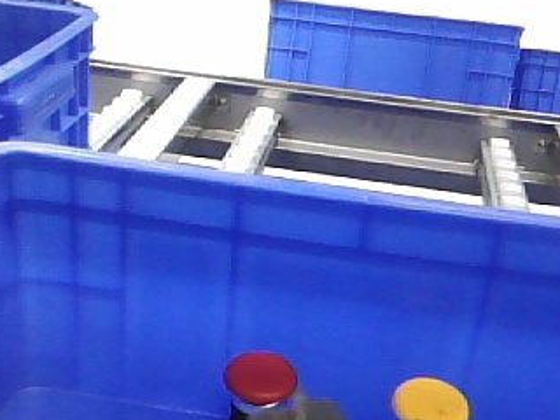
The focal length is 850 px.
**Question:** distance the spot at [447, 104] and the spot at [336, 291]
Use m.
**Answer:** 0.574

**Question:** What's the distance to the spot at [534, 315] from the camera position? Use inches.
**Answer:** 17.6

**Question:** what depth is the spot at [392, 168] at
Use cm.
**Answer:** 98.3

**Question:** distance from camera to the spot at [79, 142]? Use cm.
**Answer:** 72.3

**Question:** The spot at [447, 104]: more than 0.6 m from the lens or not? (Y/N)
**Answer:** Y

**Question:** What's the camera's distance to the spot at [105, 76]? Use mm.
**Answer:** 1017

